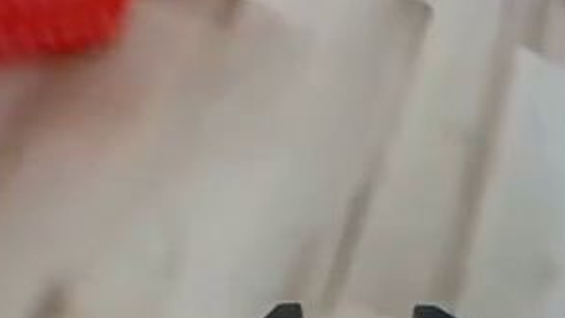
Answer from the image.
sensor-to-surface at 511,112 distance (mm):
284
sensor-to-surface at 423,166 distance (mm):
260
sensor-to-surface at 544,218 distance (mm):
259
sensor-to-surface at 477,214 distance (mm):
253
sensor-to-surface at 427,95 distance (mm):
279
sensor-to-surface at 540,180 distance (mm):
268
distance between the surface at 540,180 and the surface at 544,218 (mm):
19
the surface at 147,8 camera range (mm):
272
